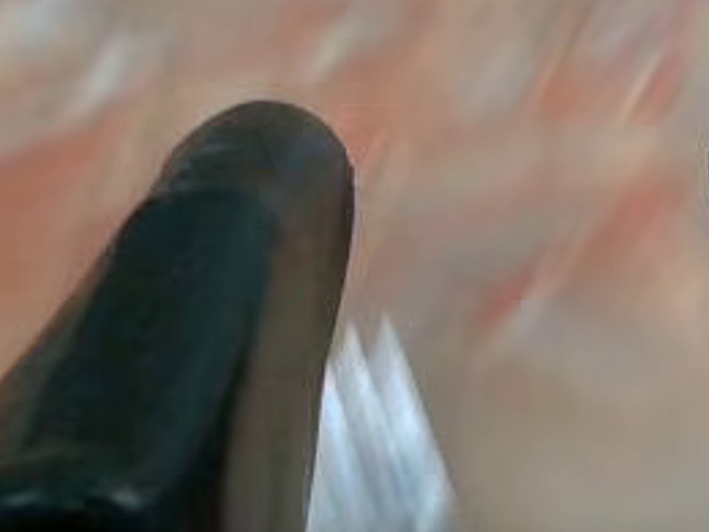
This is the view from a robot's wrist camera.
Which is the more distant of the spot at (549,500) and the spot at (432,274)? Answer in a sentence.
Of the spot at (549,500) and the spot at (432,274), the more remote from the camera is the spot at (432,274).
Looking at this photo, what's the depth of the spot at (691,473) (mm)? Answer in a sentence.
The spot at (691,473) has a depth from the camera of 186 mm.
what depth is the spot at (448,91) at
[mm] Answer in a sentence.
Looking through the camera, the spot at (448,91) is about 271 mm away.
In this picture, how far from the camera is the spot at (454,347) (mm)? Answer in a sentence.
Along the camera's viewing axis, the spot at (454,347) is 208 mm out.
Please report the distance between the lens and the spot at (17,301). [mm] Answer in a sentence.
The spot at (17,301) appears at a camera distance of 225 mm.
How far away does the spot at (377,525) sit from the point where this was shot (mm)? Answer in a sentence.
Relative to the camera, the spot at (377,525) sits at a depth of 178 mm.
